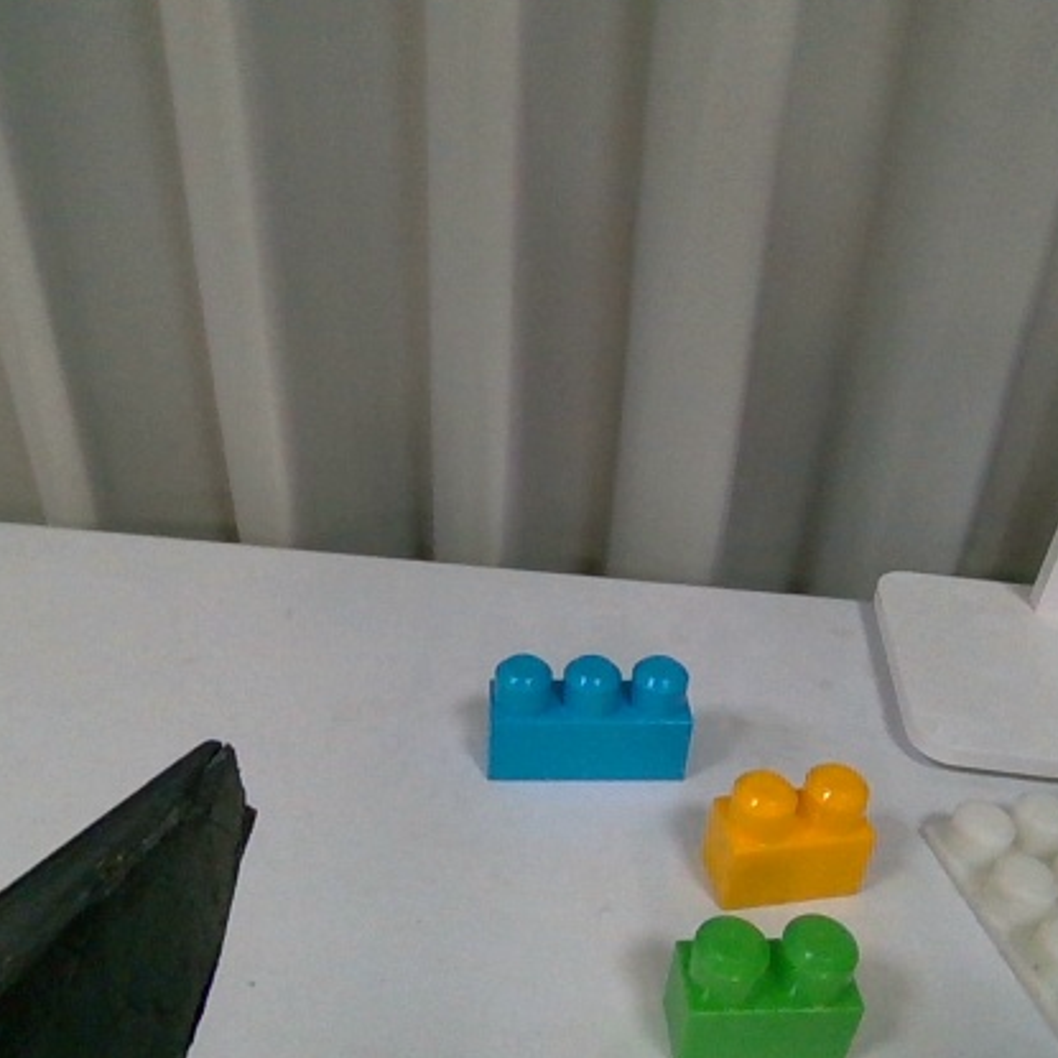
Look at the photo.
I need the width of the yellow block. Report lengths in centimeters.
=> Roughly 7 cm
Work out how far the yellow block is from the camera's viewpoint. Report lengths in centimeters.
=> Roughly 42 cm
